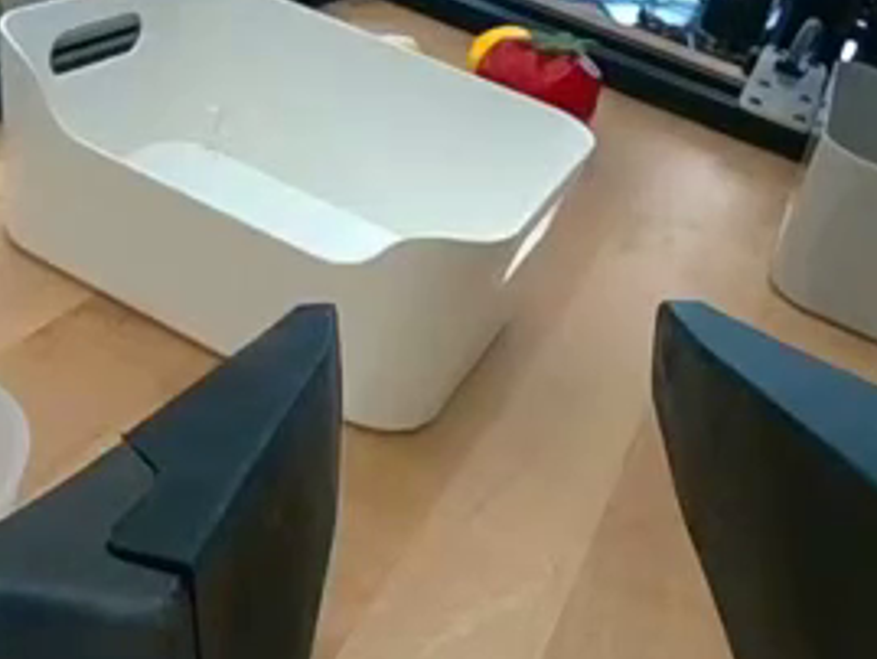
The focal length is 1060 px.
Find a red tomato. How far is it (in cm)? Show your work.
Location: (542, 63)
Endpoints: (495, 43), (602, 91)
Apparent span = sqrt((602 - 495)^2 + (91 - 43)^2) = 117 px
Actual span: about 6.3 cm
Distance = focal length * actual span / apparent span = 1060 * 6.3 / 117 = 57.1 cm
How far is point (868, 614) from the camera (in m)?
0.065
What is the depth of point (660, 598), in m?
0.313
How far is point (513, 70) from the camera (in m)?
0.565
